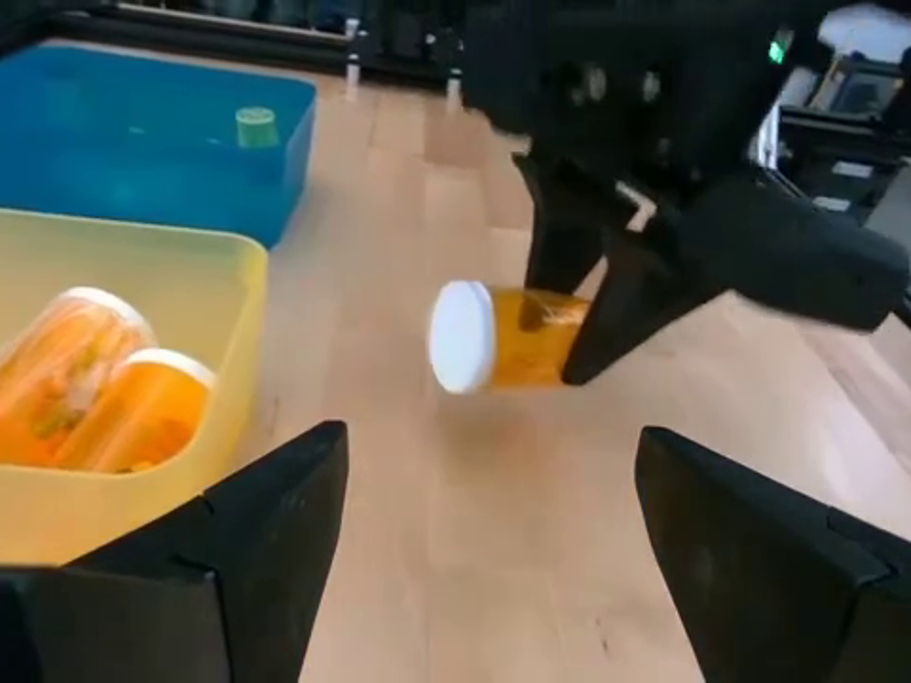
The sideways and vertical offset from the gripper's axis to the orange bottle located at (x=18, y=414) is 15 cm left and 4 cm down.
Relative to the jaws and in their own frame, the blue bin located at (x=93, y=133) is 19 cm left, 5 cm up and 24 cm forward.
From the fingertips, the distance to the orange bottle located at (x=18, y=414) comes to 18 cm.
